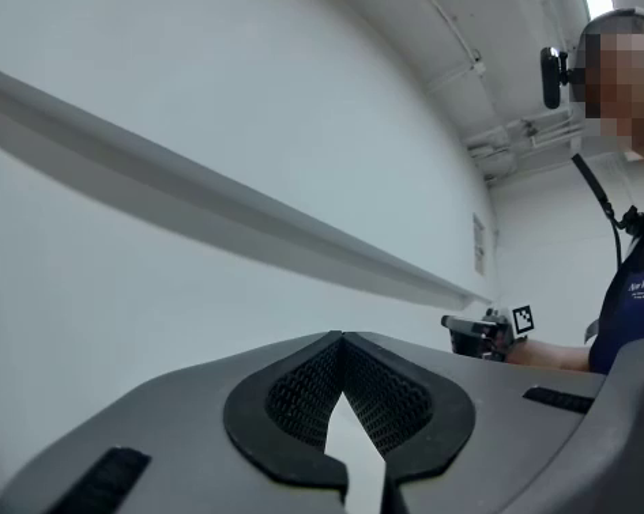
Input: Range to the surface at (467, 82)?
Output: approx. 1.213 m
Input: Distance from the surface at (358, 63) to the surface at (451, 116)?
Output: approx. 1.424 m
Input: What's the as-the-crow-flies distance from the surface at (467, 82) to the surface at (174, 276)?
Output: approx. 2.507 m
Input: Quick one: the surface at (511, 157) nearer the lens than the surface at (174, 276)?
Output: nope
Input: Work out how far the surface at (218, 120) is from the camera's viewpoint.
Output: approx. 0.494 m
